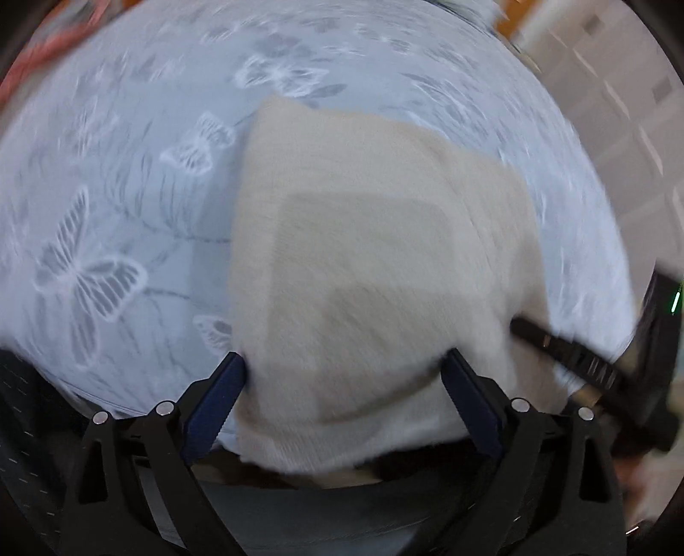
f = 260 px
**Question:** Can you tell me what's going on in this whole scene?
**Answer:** A folded cream piece of fabric lies on a pale blue-grey surface decorated with butterflies and plants. Black gripper fingers with dark blue pads reach in from the bottom, and another dark mechanical part with a small green light is at the right. A pale tiled floor shows in the upper right corner.

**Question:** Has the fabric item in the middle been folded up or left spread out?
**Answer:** Folded up

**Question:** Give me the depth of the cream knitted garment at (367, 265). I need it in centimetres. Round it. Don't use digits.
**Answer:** Fourteen centimetres

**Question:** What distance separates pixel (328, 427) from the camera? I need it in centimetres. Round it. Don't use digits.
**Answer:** Twelve centimetres

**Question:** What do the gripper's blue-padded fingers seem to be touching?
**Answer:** They appear to be touching the near part of the folded cream cloth.

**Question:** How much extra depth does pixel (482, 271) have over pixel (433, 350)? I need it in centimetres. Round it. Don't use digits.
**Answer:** Three centimetres

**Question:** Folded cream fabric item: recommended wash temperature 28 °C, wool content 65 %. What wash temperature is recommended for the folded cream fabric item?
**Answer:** The recommended wash temperature is 28 °C.

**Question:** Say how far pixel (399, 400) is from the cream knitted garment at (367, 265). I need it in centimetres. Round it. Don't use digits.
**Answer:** Eight centimetres

